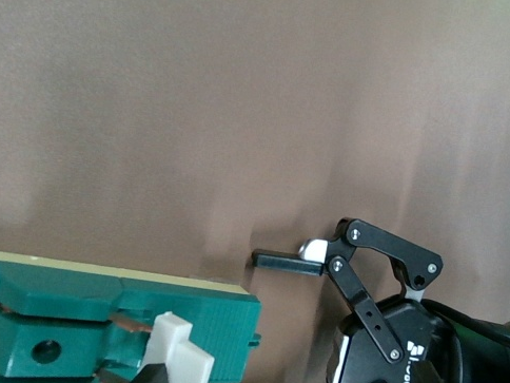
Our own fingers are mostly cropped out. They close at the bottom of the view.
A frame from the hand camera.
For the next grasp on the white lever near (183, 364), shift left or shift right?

Left

